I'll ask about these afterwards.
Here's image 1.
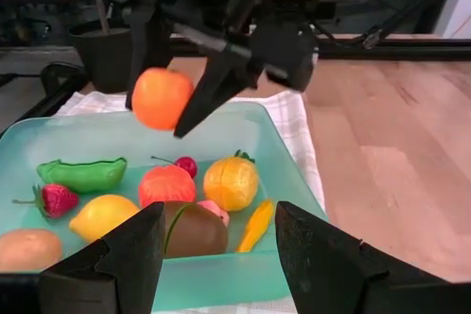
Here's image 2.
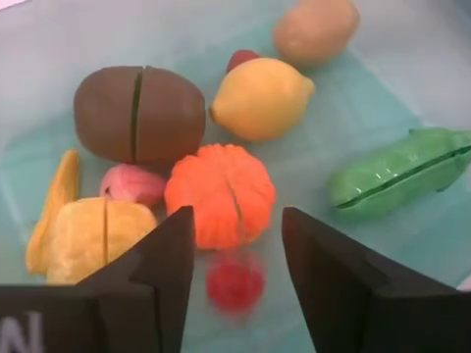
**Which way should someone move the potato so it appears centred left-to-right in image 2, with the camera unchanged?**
left

